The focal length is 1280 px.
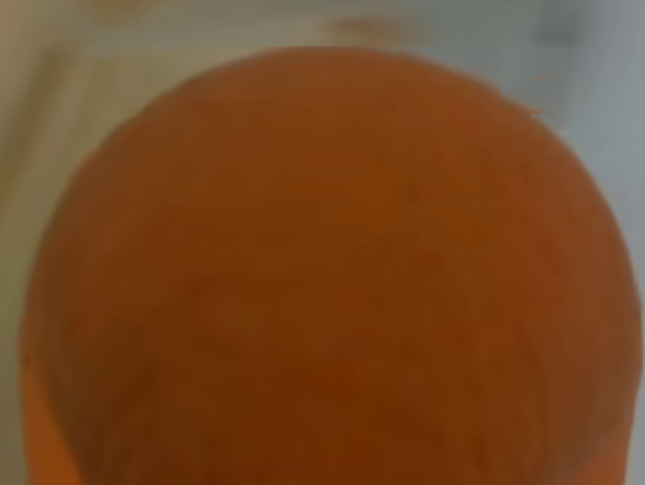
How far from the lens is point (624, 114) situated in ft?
1.189

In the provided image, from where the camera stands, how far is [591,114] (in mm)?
366

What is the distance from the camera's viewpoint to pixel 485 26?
38.2 centimetres

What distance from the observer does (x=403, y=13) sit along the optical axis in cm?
39.0
